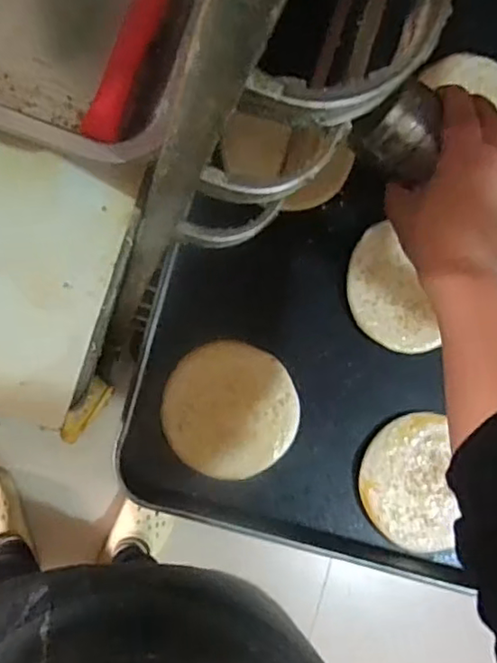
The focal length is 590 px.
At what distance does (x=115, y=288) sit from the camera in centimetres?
39.8

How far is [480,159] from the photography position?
0.45m

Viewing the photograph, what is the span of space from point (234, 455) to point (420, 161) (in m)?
0.27

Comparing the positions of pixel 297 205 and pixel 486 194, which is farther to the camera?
pixel 297 205

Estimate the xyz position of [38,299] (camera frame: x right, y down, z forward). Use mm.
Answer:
(-142, -21, 383)

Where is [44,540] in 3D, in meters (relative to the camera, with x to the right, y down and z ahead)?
(-0.416, 0.430, 1.123)

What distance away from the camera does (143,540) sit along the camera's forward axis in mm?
1108

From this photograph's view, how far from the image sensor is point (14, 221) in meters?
0.39

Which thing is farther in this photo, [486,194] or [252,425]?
[252,425]

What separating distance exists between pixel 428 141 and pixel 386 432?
246 mm

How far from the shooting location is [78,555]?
1132 mm

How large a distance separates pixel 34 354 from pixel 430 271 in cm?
27.7

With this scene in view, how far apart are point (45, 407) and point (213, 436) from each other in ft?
0.59

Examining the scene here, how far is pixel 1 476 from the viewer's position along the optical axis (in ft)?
3.59

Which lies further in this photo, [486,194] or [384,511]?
[384,511]

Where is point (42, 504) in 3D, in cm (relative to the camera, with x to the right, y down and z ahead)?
(-42.0, 35.5, 112.8)

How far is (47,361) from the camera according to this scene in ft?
1.23

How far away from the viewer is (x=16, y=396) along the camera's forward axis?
1.196 feet

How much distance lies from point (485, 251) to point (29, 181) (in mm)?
310

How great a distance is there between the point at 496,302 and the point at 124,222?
0.813 feet

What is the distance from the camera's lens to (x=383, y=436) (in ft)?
1.84
